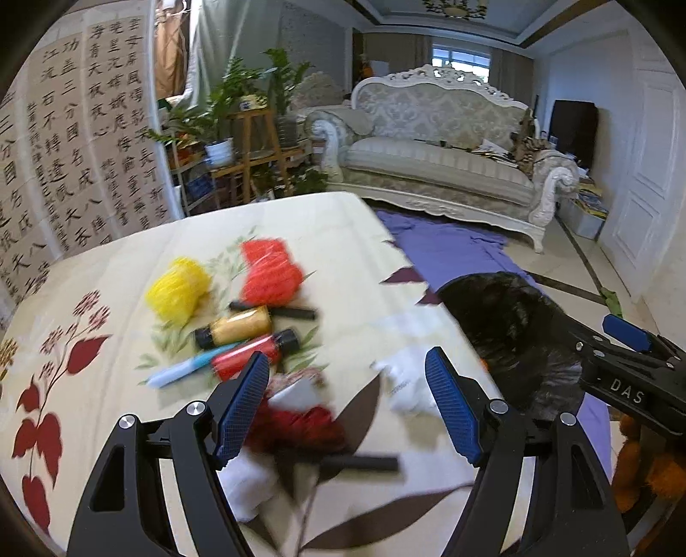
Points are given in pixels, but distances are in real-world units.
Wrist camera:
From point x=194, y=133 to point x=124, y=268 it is 117.8 cm.
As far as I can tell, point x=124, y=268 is 30.1 cm from the camera.
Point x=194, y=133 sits 104.4 cm from the camera.
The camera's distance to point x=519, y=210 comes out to 138.3 cm.
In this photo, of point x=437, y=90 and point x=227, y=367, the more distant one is point x=437, y=90.
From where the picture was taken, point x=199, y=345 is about 19.4 cm away.
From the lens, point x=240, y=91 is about 103.9 cm away.
